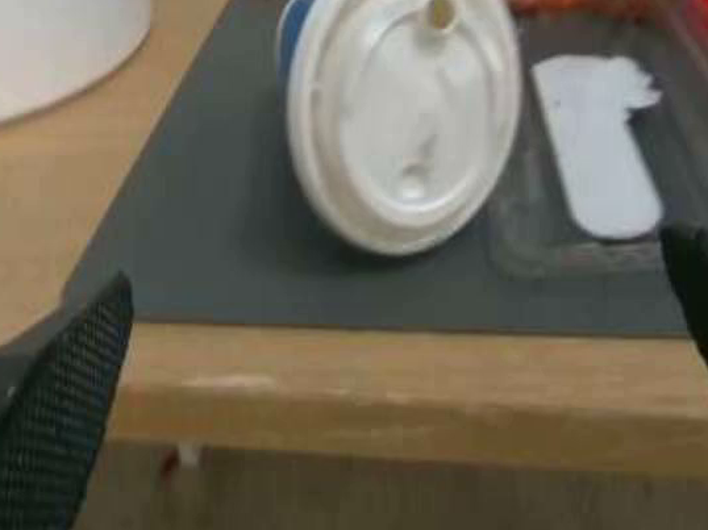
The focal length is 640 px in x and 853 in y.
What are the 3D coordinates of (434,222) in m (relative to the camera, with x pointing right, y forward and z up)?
(0.032, 0.252, 0.013)

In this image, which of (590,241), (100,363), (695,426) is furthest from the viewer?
(590,241)

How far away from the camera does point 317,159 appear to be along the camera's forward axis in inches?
9.04

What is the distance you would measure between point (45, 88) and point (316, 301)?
8.69 inches

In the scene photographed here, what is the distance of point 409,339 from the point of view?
0.784 ft

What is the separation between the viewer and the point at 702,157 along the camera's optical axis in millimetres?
273

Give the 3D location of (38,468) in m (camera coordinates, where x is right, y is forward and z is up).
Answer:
(-0.043, 0.088, -0.021)

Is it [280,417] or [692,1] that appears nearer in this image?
[280,417]

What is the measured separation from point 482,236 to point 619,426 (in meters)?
0.080

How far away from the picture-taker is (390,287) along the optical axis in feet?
0.836

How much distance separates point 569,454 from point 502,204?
0.273 ft

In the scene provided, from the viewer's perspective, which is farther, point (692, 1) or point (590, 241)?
point (692, 1)

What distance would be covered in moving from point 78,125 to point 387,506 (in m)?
0.853

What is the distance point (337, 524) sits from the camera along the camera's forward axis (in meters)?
1.089

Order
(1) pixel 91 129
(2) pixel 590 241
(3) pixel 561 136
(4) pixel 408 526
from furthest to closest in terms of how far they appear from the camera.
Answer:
(4) pixel 408 526 > (1) pixel 91 129 > (3) pixel 561 136 > (2) pixel 590 241

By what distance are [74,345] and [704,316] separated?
0.098 m

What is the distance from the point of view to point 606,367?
0.728 feet

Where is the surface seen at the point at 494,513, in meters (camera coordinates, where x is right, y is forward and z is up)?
(0.231, 1.081, -0.307)

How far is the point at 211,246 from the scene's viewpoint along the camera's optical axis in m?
0.280

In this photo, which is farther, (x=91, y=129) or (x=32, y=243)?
(x=91, y=129)

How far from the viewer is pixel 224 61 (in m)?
0.402

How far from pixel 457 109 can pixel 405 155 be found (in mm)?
23

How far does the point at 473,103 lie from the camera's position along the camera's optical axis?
235mm
